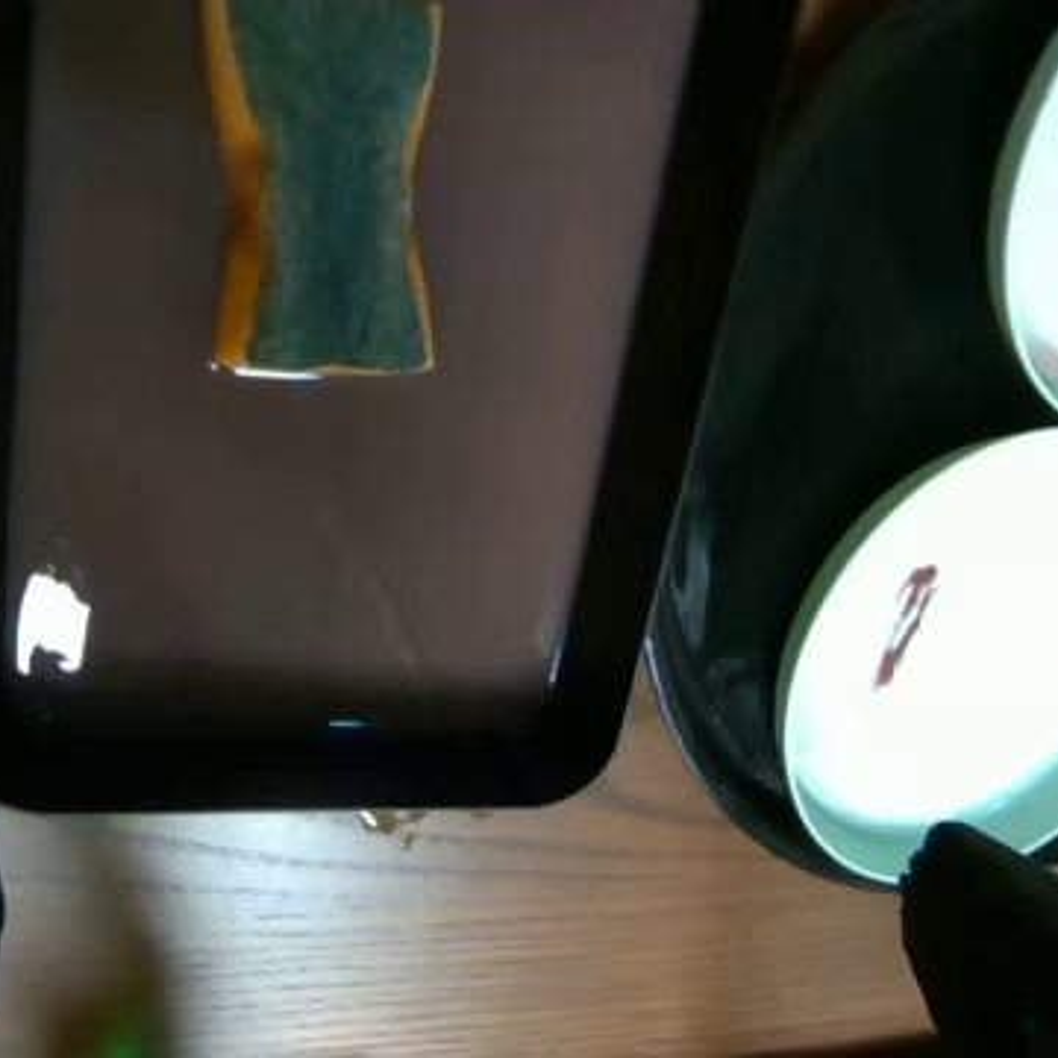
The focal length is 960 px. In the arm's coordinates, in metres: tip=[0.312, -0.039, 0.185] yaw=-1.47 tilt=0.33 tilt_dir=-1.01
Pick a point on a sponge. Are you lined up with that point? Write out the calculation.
Sponge: pixel (318, 63)
Going straight down, the gripper lands at: (253, 446)
Error right in the picture ≈ 0.016 m
Error up in the picture ≈ 0.095 m
Picture right, in the arm's axes = (cos(yaw), sin(yaw)) = (cos(-1.47), sin(-1.47)) = (0.101, -0.995)
Picture up, in the arm's axes = (-sin(yaw), cos(yaw)) = (0.995, 0.101)
Move = error right × picture right + error up × picture up = 0.016 × (0.101, -0.995) + 0.095 × (0.995, 0.101) = (0.096, -0.006) m
New position = tip + move = (0.312, -0.039) + (0.096, -0.006) = (0.408, -0.045) m
Distance to move = √(0.096² + (-0.006)²) = 0.096 m
Lined up (within 0.02 m)? 0.096 ≥ 0.02, so no
